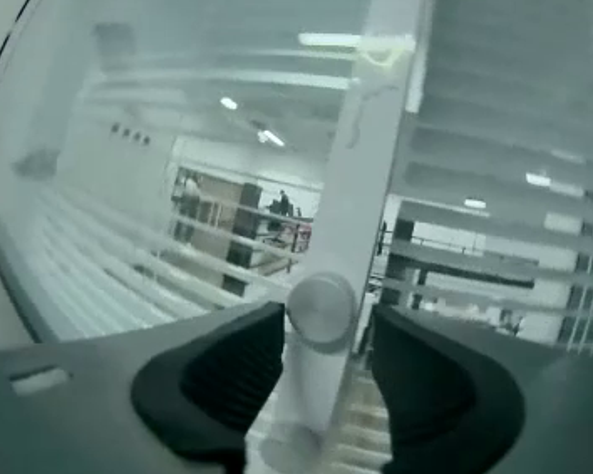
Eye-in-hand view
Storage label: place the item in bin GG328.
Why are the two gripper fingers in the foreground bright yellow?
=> They are not yellow; they are black.
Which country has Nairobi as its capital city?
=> Kenya.
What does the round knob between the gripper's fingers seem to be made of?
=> The knob seems to be made of metal.
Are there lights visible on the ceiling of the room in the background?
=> Yes, there are.
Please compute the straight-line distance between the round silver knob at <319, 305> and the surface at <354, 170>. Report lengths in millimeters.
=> 67 millimeters
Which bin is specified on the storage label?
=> Bin GG328.
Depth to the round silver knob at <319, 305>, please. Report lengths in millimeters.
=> 119 millimeters
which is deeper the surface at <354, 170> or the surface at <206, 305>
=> the surface at <206, 305>
